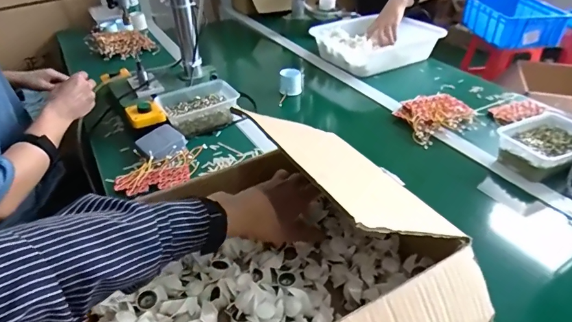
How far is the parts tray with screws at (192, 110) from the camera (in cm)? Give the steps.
Opposite edges: (166, 115), (240, 95)
Physical size: about 17.4 cm
Size in the image = sqrt((240 - 166)^2 + (115 - 95)^2) = 77 px
Focal length: about 390 px
Depth = focal length * physical size / size in the image = 390 * 17.4 / 77 = 88.1 cm
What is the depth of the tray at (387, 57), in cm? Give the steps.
Opposite edges: (319, 54), (447, 31)
Physical size: about 41.3 cm
Size in the image = sqrt((447 - 319)^2 + (54 - 31)^2) = 130 px
Depth = focal length * physical size / size in the image = 390 * 41.3 / 130 = 123.9 cm
